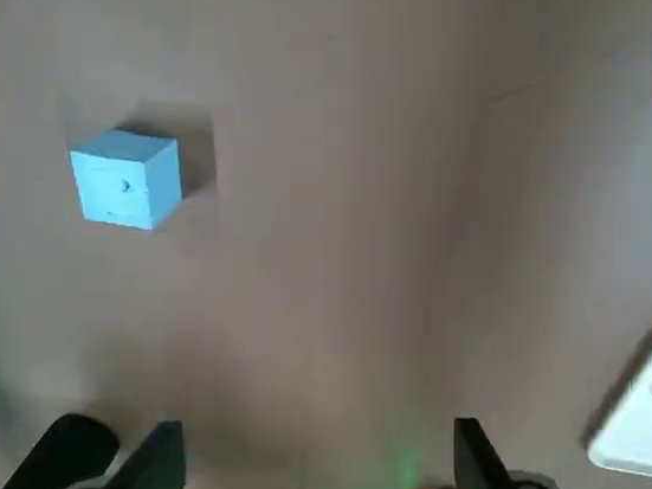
Compute the depth difference, the surface at (0, 226) minus the surface at (621, 328). Answer: 7.2 cm
depth check: the surface at (353, 140) vs the surface at (218, 250), which is farther Answer: The surface at (218, 250)
the surface at (553, 294) vs the surface at (73, 2), which is further away Answer: The surface at (553, 294)
What distance is there between the surface at (73, 2) and the surface at (353, 140)? Answer: 23.4 cm
